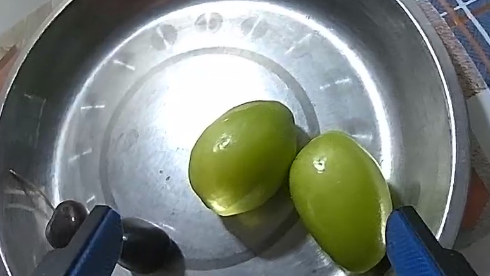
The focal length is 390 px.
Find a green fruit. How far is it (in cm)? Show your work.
Location: (240, 158)
Edges: (198, 195), (293, 117)
Size in the image = √((293 - 198)² + (195 - 117)²) = 123 px
Real size ≈ 5.0 cm
Depth = focal length · real size / size in the image = 390 · 5.0 / 123 = 15.9 cm
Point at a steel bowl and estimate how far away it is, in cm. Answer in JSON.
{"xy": [198, 24], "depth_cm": 21.7}
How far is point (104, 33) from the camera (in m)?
0.218
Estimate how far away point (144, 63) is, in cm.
21.5
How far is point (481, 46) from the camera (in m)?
0.178
